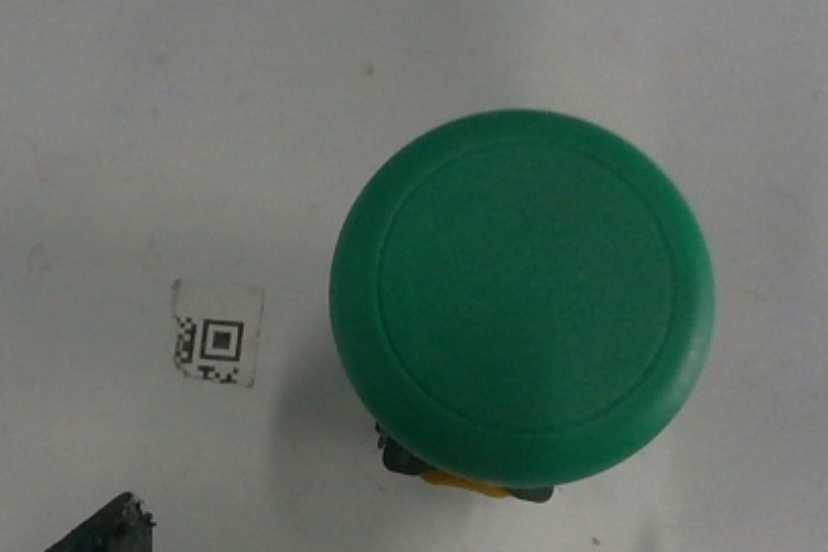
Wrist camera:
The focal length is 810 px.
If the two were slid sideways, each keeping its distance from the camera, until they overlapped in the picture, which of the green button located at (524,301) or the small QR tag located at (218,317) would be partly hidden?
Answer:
the small QR tag
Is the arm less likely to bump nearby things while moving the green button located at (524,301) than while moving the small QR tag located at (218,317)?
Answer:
no
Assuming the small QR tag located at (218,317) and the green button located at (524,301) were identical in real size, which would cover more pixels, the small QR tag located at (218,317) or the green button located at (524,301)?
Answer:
the green button
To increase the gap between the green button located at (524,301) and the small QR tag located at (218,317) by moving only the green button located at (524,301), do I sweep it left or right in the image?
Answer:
right
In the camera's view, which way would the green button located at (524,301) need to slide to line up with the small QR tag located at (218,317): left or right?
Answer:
left
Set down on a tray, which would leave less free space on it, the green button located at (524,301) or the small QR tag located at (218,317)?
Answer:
the green button
